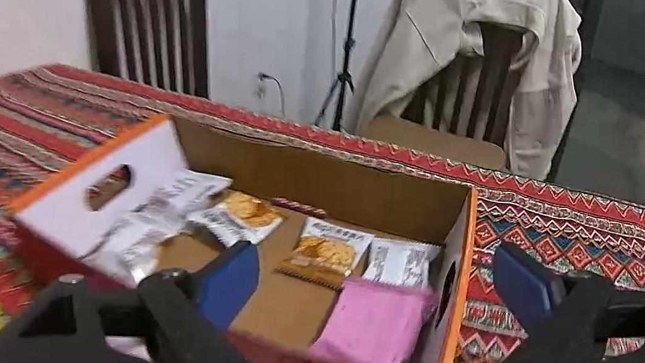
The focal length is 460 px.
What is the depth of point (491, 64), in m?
1.173
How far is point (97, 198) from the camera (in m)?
0.358
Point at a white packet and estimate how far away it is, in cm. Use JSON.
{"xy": [395, 262], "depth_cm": 37.5}
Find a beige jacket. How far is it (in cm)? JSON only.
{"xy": [436, 9], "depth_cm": 115.3}
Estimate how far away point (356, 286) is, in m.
0.337
